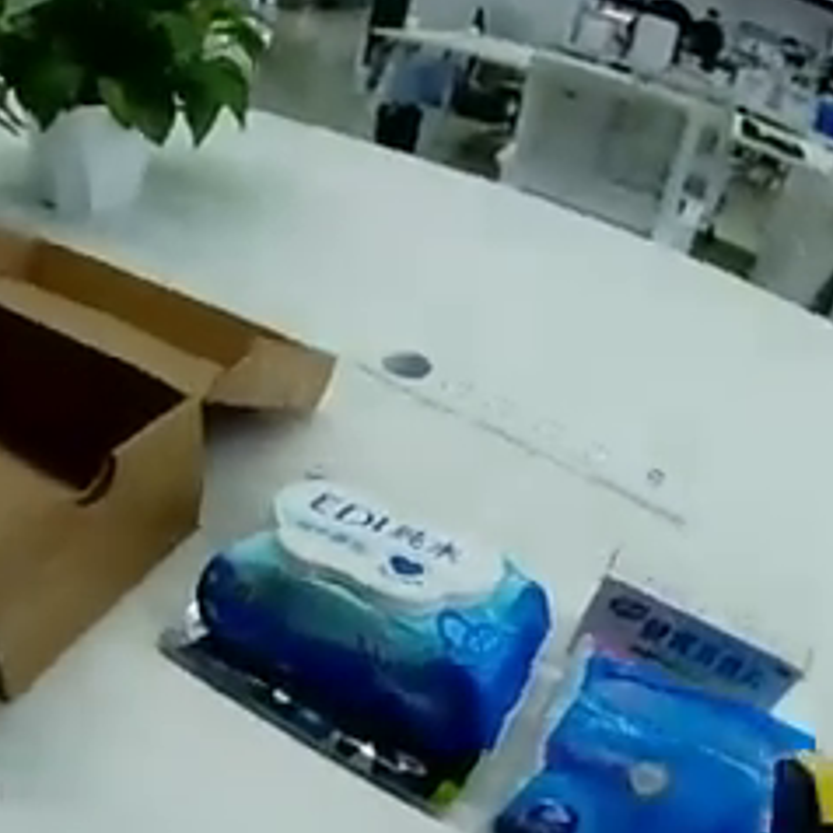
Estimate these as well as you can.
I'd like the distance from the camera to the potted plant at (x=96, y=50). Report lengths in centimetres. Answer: 63.9 cm
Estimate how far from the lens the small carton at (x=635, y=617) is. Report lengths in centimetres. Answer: 33.4 cm
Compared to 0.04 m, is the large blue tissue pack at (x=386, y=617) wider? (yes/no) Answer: yes
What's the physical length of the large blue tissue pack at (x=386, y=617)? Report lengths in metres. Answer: 0.144 m
